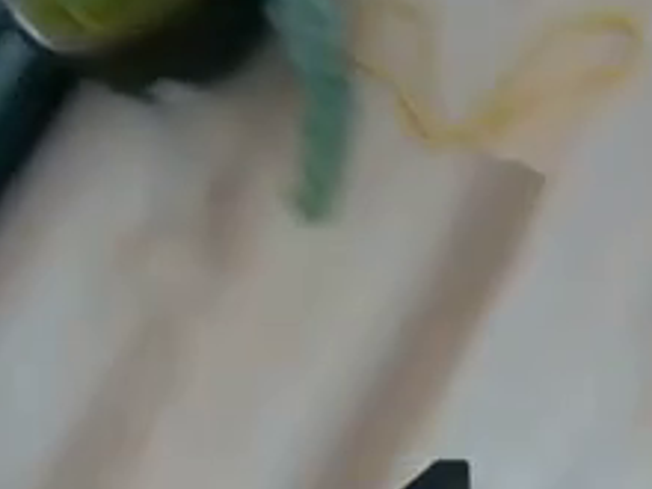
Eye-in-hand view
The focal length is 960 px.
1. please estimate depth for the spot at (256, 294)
35.8 cm
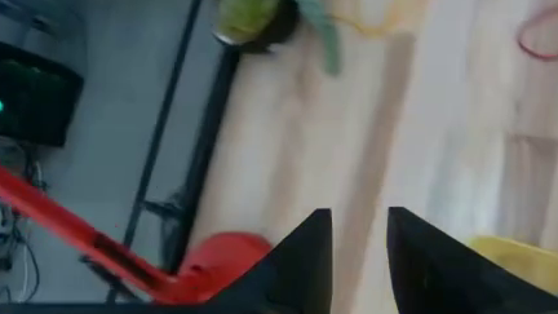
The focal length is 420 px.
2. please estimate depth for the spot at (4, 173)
37.3 cm
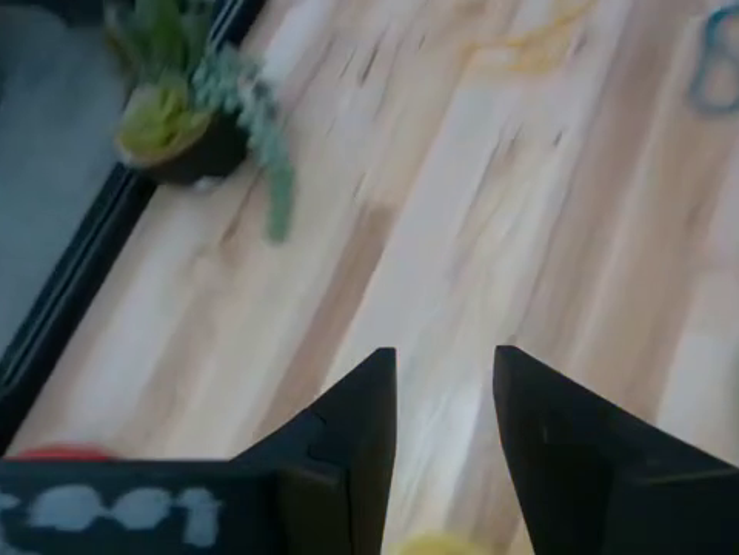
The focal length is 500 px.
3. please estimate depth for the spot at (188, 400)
34.1 cm
